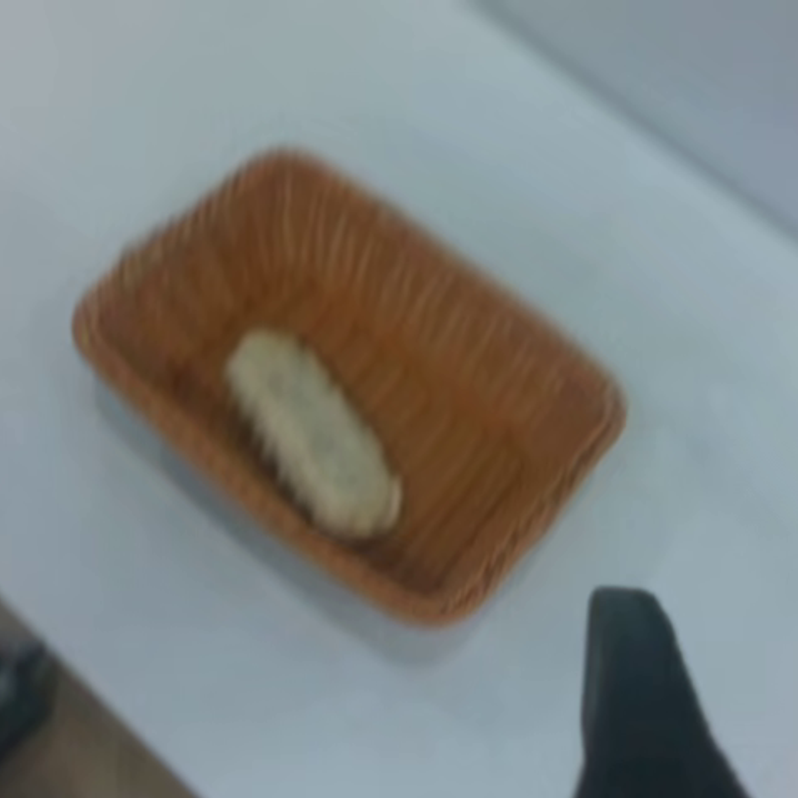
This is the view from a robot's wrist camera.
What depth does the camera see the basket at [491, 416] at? 680 mm.
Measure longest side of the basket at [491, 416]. 306 mm.
